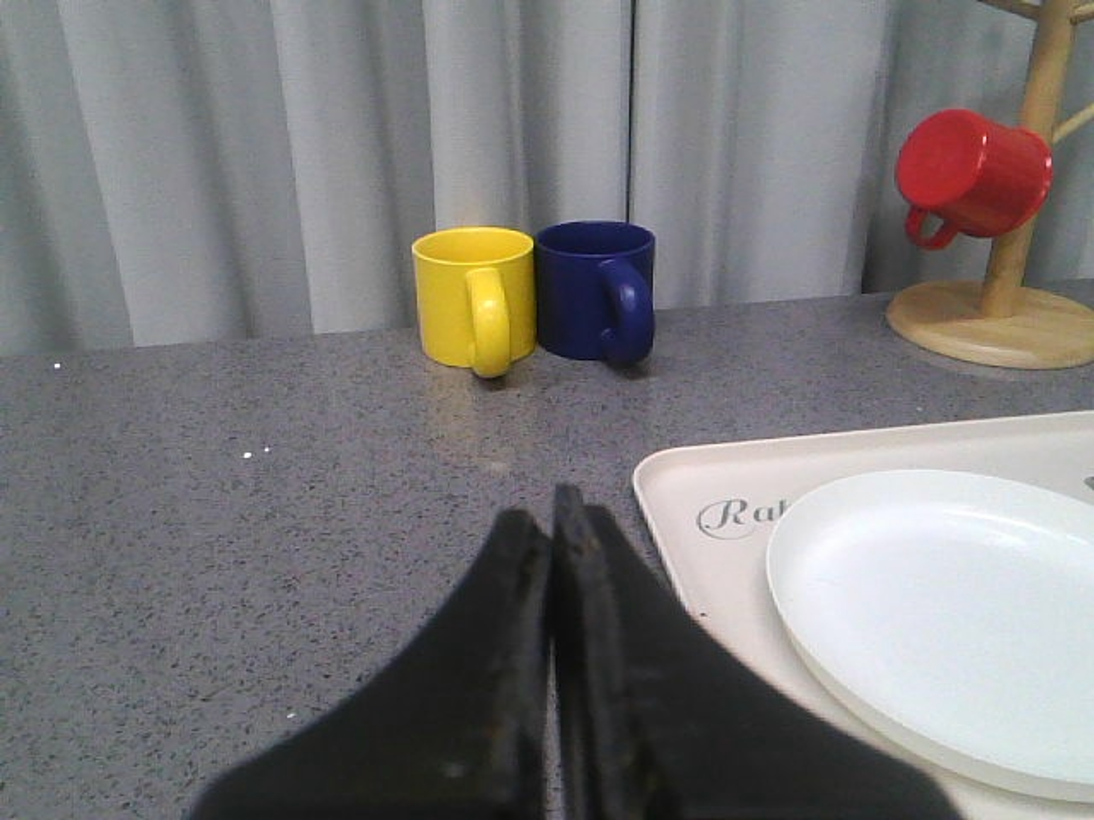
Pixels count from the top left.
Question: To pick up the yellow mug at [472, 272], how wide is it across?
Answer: 3.3 inches

